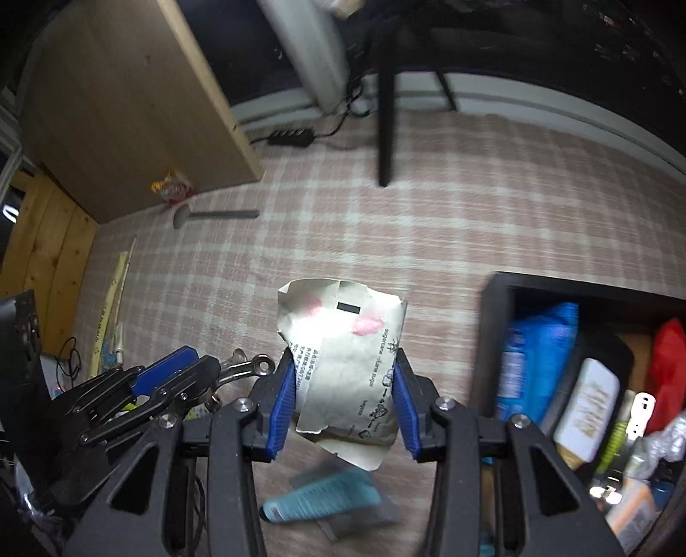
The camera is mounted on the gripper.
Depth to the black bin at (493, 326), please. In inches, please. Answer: I'd say 5.4 in.
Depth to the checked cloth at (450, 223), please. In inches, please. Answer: I'd say 8.1 in.
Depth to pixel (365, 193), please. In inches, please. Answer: I'd say 9.3 in.
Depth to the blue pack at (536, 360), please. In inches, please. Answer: I'd say 5.4 in.
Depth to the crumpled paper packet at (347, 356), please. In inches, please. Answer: I'd say 4.0 in.
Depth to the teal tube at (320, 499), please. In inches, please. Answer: I'd say 6.1 in.
